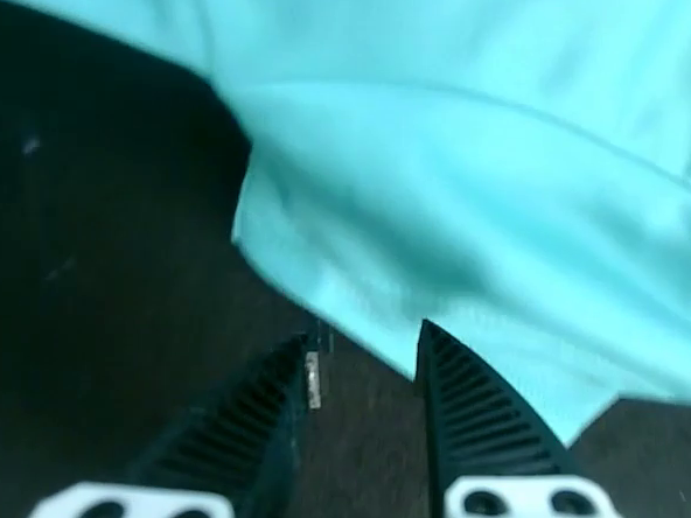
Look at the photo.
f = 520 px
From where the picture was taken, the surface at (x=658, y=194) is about 133 millimeters away.
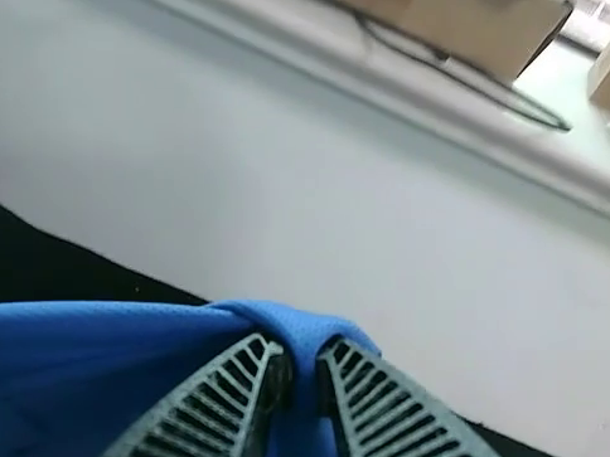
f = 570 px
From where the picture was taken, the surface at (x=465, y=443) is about 88 millimeters away.
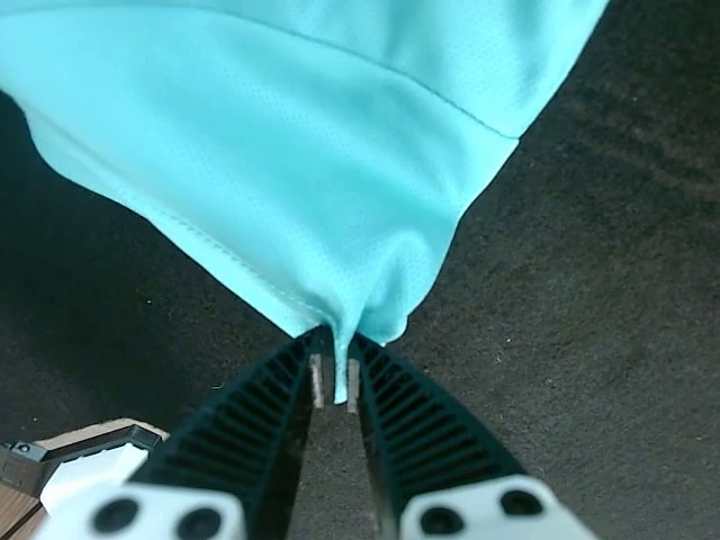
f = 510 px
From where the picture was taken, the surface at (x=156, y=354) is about 201 millimeters away.
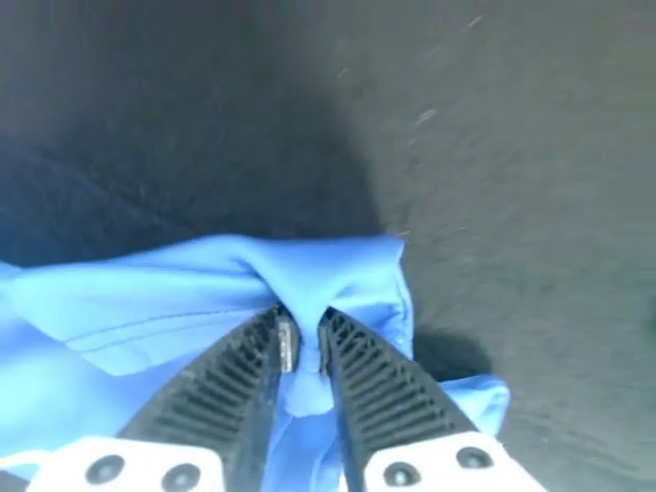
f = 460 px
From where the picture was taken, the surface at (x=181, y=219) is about 197 millimeters away.
